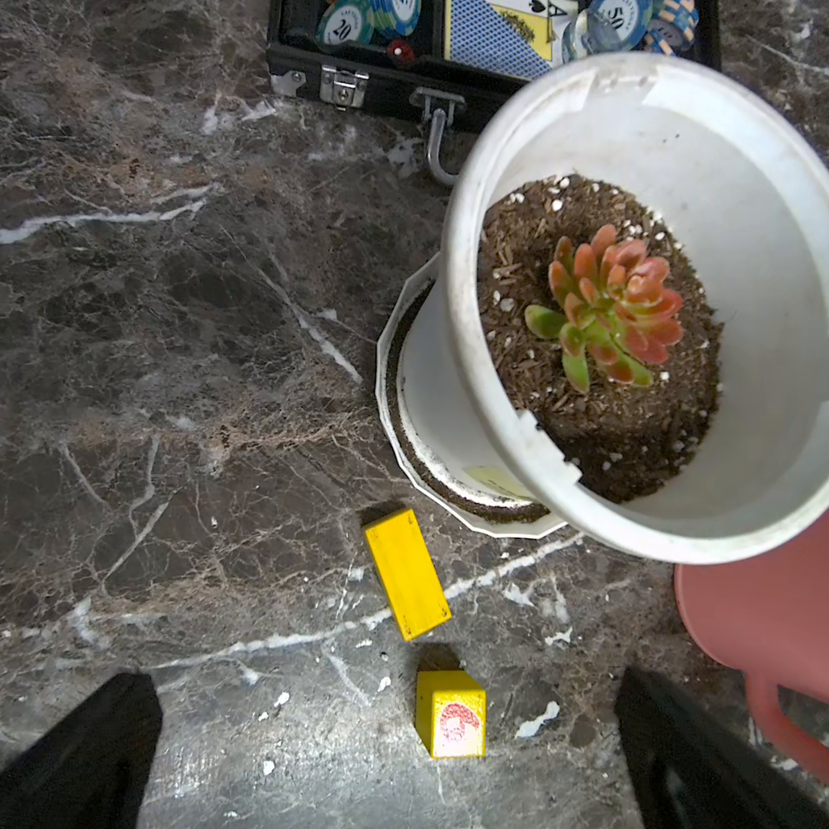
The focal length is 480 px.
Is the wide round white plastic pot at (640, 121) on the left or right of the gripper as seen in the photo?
Right
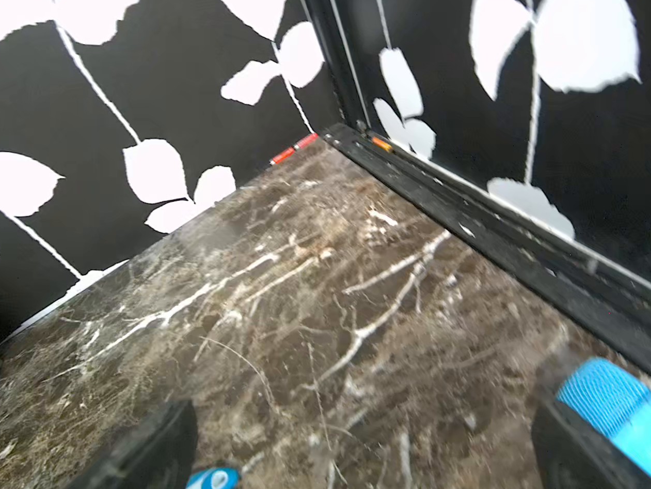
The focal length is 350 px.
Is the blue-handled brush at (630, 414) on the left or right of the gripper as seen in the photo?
Right
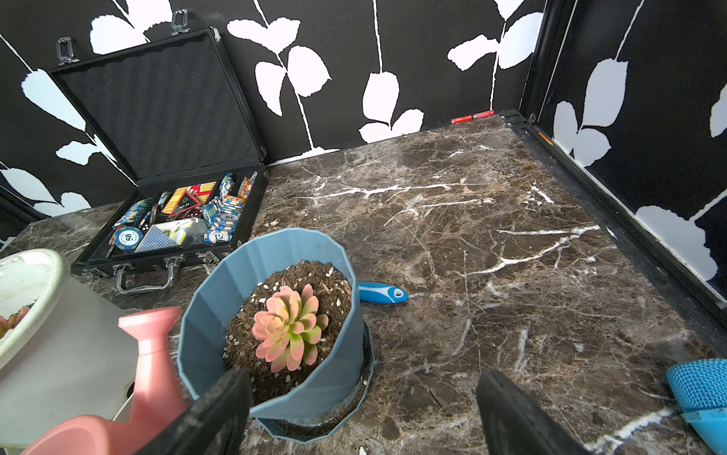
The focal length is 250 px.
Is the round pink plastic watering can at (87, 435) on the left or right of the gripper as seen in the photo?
Left
